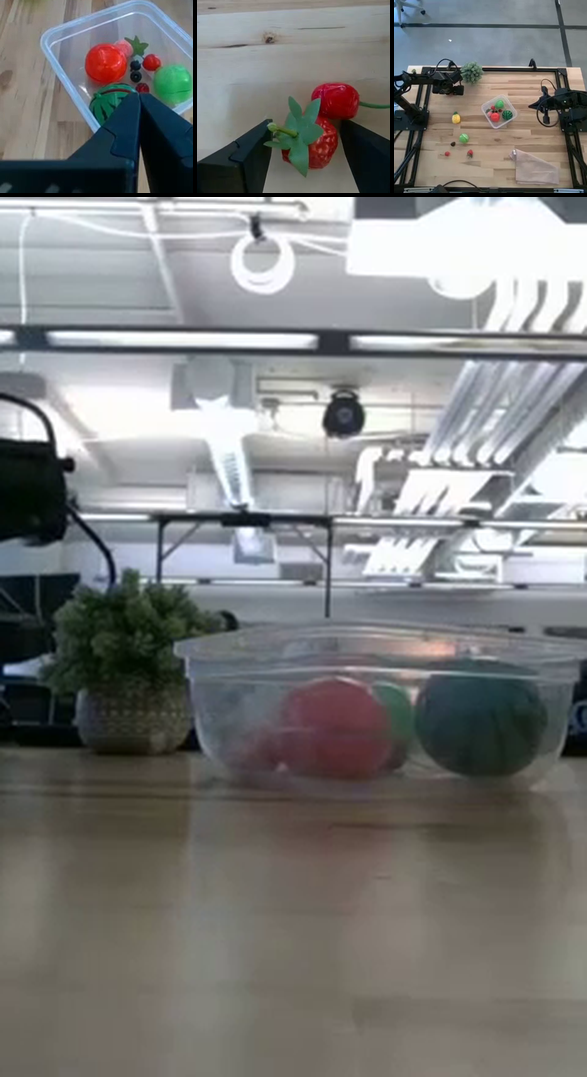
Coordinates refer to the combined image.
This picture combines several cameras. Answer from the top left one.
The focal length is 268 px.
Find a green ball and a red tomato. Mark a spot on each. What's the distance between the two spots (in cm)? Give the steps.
Green ball: pixel (172, 81), depth: about 30.3 cm
Red tomato: pixel (107, 63), depth: about 32.8 cm
Difference across the image: about 7.8 cm
Depth difference = 32.8 - 30.3 = 2.5 cm
Total distance = sqrt(difference across the image^2 + depth difference^2) = sqrt(7.8^2 + 2.5^2) = 8.2 cm
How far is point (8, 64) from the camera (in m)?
0.370
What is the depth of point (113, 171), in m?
0.034
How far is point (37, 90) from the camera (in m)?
0.349
